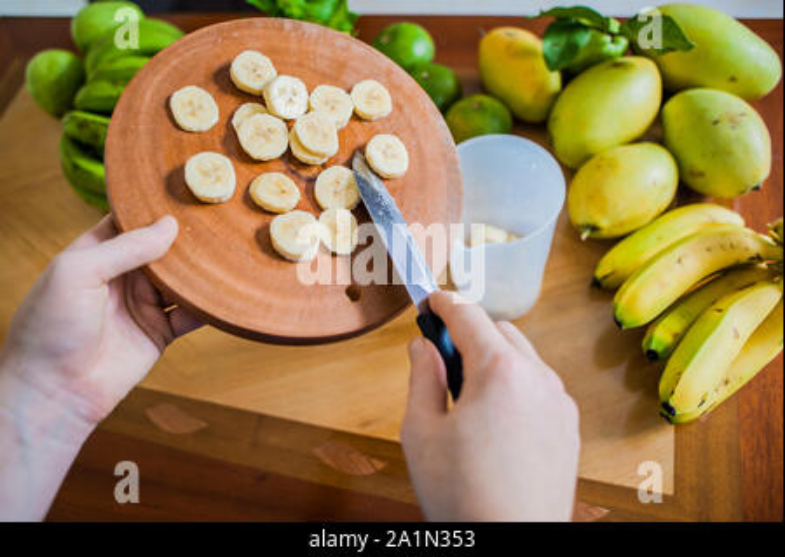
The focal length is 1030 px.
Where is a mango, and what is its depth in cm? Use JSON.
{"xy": [604, 109], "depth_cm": 80.7}
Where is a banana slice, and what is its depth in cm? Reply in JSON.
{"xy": [295, 236], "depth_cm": 65.8}
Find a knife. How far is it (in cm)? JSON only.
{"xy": [409, 268], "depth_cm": 65.3}
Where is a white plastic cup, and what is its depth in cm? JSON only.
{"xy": [513, 208], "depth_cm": 80.3}
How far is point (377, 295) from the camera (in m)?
0.669
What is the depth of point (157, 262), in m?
0.641
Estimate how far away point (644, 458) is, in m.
0.735
